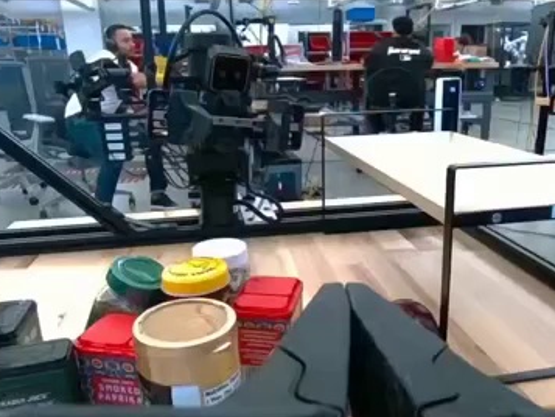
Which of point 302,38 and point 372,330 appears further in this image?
point 302,38

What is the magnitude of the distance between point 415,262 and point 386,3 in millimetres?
4339

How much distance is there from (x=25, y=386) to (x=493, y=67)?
4198mm

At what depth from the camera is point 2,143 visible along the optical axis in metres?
0.72

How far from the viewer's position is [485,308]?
0.51 meters

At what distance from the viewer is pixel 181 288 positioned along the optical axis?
0.36 metres

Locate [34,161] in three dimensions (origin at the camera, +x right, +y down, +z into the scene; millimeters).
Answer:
(-342, -67, 727)

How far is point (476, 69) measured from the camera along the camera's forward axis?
3.92 m

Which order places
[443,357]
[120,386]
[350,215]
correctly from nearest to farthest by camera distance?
[443,357] < [120,386] < [350,215]

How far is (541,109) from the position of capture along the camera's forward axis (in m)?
3.48

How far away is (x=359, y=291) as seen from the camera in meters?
0.10

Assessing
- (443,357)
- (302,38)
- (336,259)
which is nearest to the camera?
(443,357)

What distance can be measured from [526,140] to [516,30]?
92.2 cm

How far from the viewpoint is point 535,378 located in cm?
39.5

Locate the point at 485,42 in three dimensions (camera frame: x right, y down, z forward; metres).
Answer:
(1.793, -1.423, 4.291)

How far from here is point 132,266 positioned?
0.39 meters

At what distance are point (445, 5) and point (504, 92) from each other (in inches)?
38.48

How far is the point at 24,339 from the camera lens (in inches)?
14.73

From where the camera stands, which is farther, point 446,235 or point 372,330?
point 446,235

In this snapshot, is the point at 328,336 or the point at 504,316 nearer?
the point at 328,336

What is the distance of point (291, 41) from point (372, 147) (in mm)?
3727

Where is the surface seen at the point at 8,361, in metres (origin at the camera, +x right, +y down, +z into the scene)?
(-0.167, 0.096, 0.317)

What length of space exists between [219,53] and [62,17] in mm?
4443
